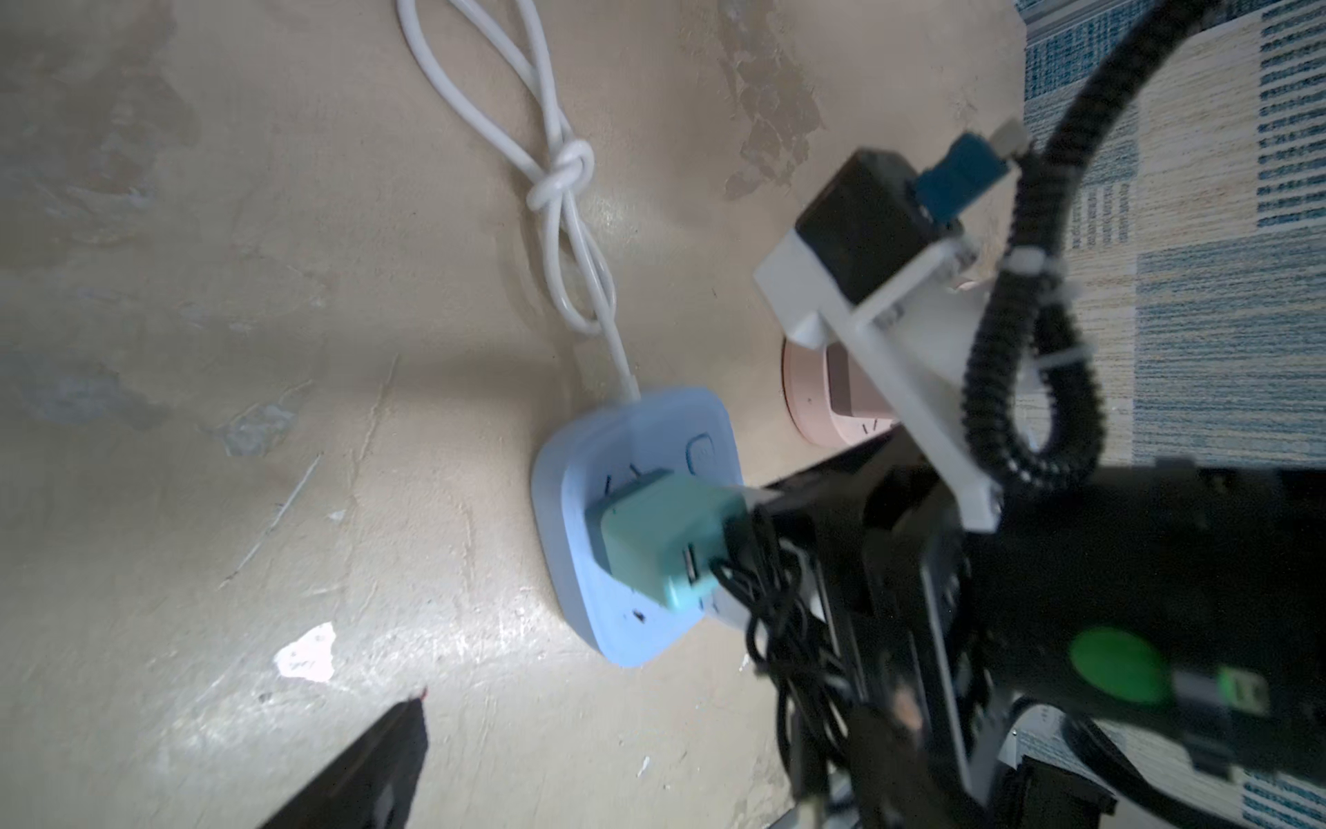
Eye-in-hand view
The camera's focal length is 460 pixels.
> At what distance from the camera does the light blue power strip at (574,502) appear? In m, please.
0.178 meters
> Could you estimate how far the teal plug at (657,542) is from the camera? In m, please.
0.155 meters
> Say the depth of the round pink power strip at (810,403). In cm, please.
29.5 centimeters
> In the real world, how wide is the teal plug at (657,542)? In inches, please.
1.9 inches
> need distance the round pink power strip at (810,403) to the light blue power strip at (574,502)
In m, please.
0.181 meters
